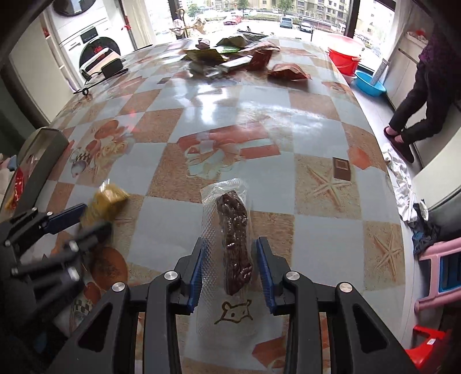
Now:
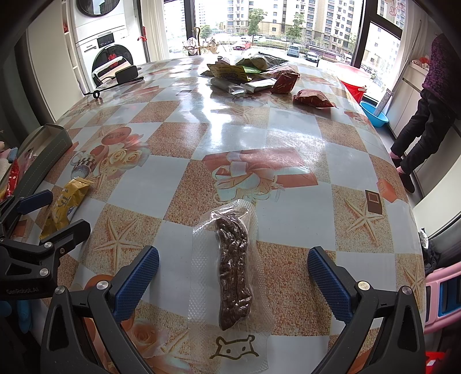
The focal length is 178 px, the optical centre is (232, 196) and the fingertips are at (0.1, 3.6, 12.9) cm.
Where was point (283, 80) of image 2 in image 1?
[257, 56]
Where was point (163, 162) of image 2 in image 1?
[145, 148]
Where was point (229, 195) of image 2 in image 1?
[198, 169]
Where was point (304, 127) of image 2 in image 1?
[274, 101]
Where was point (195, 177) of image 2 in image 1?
[170, 158]
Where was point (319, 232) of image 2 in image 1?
[277, 198]
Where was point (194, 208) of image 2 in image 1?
[170, 183]
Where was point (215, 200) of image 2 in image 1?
[186, 175]
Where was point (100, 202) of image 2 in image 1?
[97, 188]
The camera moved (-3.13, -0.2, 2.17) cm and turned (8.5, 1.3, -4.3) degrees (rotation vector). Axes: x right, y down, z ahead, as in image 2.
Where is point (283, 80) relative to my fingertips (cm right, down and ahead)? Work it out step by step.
In image 1: (257, 56)
Lens distortion: too large to triangulate
Depth ≈ 23.4 cm
Right of the camera ≈ 8.3 cm
Down from the camera ≈ -18.9 cm
Offset = (right, down, depth) − fingertips = (8.3, -18.9, 23.4) − (0.1, 3.6, 12.9) = (8.2, -22.5, 10.5) cm
Between the fingers? no
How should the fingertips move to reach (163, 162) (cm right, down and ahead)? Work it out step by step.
In image 1: (145, 148)
Lens distortion: too large to triangulate
Depth ≈ 15.8 cm
Right of the camera ≈ -6.5 cm
Down from the camera ≈ -3.2 cm
Offset = (right, down, depth) − fingertips = (-6.5, -3.2, 15.8) − (0.1, 3.6, 12.9) = (-6.6, -6.8, 2.9) cm
Between the fingers? no
